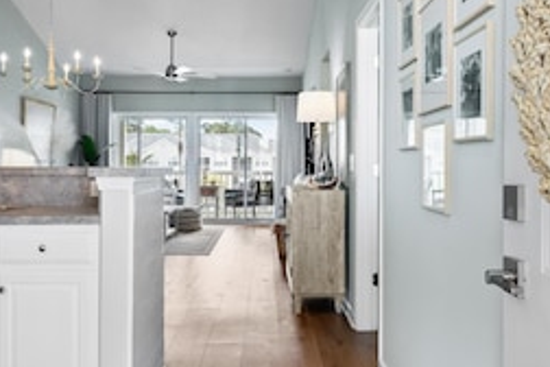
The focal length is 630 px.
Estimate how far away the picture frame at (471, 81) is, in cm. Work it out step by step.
Opposite edges: (482, 19), (482, 141)
Physical span ≈ 34.1 cm
Apparent span = 141 - 19 = 122 px
Depth = focal length * physical span / apparent span = 630 * 34.1 / 122 = 176.1 cm
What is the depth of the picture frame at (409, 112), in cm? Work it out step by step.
Opposite edges: (407, 68), (409, 149)
Physical span ≈ 33.6 cm
Apparent span = sqrt((409 - 407)^2 + (149 - 68)^2) = 81 px
Depth = focal length * physical span / apparent span = 630 * 33.6 / 81 = 261.3 cm
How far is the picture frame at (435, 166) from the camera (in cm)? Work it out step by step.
Opposite edges: (438, 120), (435, 212)
Physical span ≈ 31.6 cm
Apparent span = sqrt((438 - 435)^2 + (212 - 120)^2) = 92 px
Depth = focal length * physical span / apparent span = 630 * 31.6 / 92 = 216.4 cm
